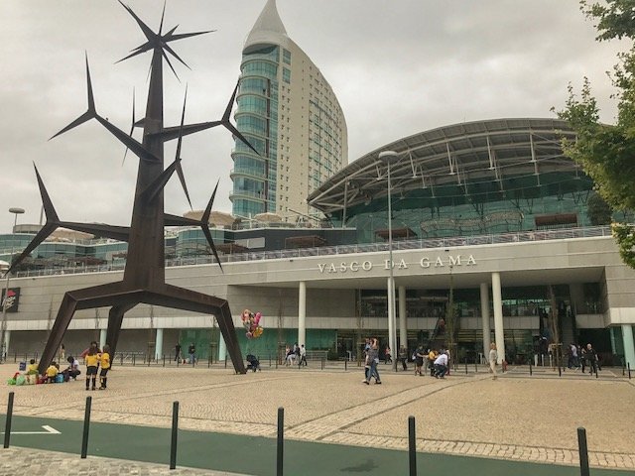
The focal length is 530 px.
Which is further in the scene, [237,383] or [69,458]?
[237,383]

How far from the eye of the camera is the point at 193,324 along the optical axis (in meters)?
48.4

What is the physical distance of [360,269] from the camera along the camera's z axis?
41.4 meters

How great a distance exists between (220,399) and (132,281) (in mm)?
9724

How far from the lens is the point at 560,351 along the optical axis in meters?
36.3

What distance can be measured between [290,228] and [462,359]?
2925 cm

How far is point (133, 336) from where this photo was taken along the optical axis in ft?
177

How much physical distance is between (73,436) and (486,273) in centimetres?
3359

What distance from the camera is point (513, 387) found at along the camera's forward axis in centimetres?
1898

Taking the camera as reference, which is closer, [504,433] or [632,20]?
[504,433]

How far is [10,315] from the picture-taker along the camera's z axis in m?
57.3

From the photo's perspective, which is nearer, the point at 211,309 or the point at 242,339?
the point at 211,309

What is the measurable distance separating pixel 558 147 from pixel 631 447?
153 feet

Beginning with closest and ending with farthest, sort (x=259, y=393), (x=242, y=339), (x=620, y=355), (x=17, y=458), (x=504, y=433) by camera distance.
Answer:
(x=17, y=458) < (x=504, y=433) < (x=259, y=393) < (x=620, y=355) < (x=242, y=339)

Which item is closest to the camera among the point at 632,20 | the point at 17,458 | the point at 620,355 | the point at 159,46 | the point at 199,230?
the point at 17,458

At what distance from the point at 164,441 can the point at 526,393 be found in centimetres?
1213

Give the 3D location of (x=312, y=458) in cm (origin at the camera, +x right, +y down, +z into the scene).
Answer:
(-8, 314, 758)

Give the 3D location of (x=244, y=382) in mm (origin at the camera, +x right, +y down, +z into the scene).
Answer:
(-2819, 5580, 20594)

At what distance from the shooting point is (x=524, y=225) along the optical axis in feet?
174

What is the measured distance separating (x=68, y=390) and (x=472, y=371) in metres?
21.3

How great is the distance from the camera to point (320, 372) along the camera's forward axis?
27.9 metres

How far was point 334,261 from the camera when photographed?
42625 mm

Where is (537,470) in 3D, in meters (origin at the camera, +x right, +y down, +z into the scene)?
(2.82, 2.98, 6.83)
